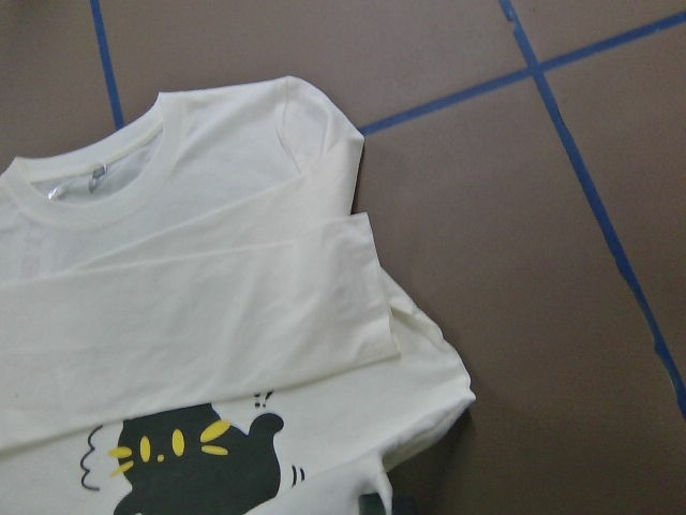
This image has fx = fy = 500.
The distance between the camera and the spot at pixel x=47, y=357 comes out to 45.1 centimetres.
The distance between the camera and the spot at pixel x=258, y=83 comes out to 49.0 centimetres.
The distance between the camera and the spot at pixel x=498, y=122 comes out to 44.4 centimetres.
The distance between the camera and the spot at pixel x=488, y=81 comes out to 45.4 centimetres.
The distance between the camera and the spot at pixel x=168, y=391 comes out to 42.8 centimetres.
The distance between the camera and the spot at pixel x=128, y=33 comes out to 52.7 centimetres.
